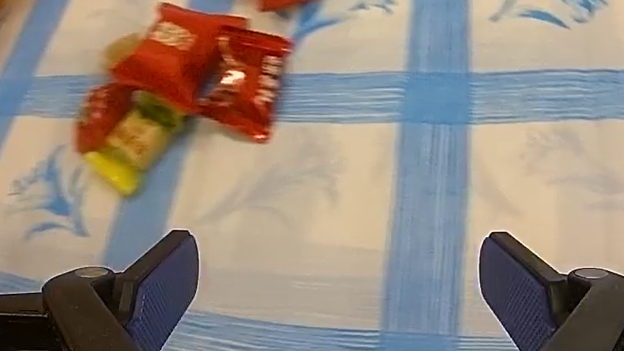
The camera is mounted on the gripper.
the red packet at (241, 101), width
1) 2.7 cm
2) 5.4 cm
1
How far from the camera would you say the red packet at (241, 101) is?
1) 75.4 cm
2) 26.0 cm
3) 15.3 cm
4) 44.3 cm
2
